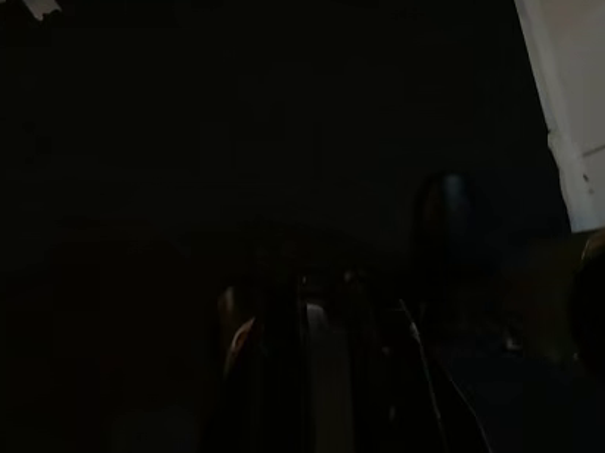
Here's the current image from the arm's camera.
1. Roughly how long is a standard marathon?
About 42 kilometres
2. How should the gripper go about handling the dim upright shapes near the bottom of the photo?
Add light first, then approach slowly.
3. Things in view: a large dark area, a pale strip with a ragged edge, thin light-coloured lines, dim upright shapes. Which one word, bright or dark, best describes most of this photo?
Dark
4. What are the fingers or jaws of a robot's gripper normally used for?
They are used to grasp and hold objects so they can be moved.
5. Answer this for the image: point (x=580, y=2) closer to the camera than point (x=529, y=307)? Yes or no?
No
6. Point (x=580, y=2) and the point near (x=185, y=109): distance? I need it in inches. Round it.
Taking depth into account, point (x=580, y=2) and the point near (x=185, y=109) are 18 inches apart.
